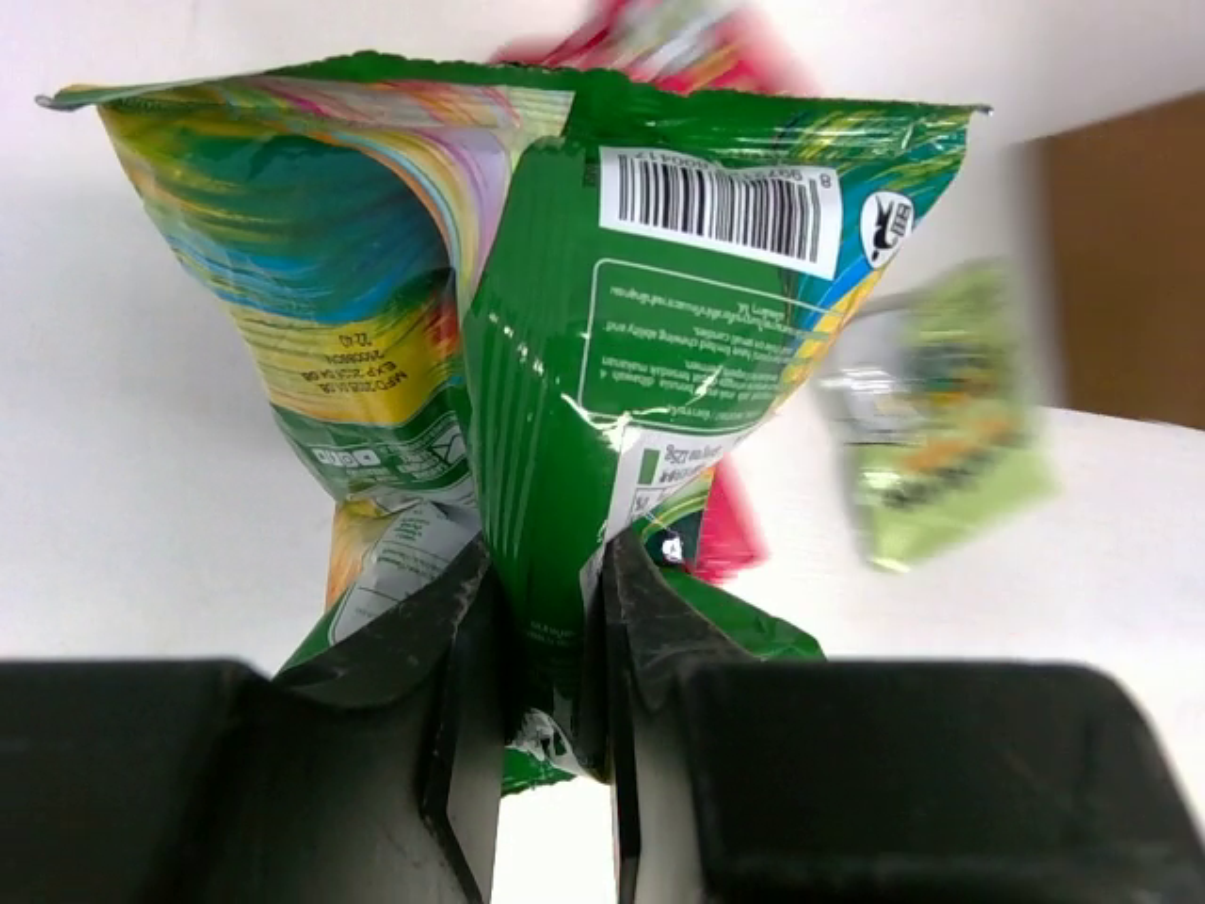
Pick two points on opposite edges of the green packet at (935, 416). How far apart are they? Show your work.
Real size ≈ 7.7 cm
Edge pixels: (845, 442), (1025, 392)
Apparent size = √((1025 - 845)² + (442 - 392)²) = 187 px
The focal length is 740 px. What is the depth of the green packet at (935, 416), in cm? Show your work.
Distance = focal length × real size / apparent size = 740 × 7.7 / 187 = 30.5 cm
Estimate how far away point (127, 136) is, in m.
0.099
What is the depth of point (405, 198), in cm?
10.7
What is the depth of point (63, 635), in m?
0.248
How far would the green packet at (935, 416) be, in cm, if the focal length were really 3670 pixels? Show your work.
Distance = focal length × real size / apparent size = 3670 × 7.7 / 187 = 151.1 cm
